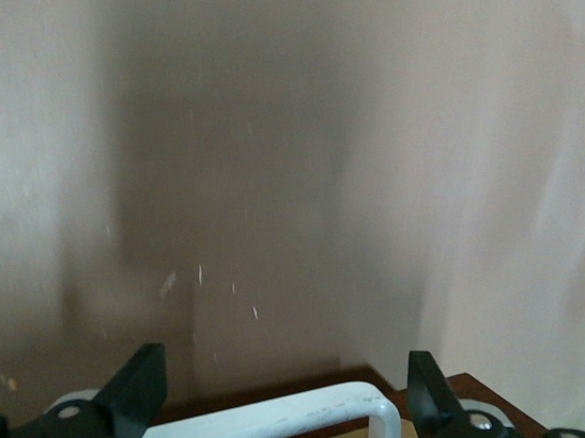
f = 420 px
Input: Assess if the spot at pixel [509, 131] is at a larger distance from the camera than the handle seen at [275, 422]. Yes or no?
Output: yes
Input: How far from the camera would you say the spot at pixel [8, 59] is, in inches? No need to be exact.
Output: 8 in
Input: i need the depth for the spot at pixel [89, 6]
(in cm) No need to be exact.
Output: 22 cm
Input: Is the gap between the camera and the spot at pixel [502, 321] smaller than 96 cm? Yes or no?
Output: yes
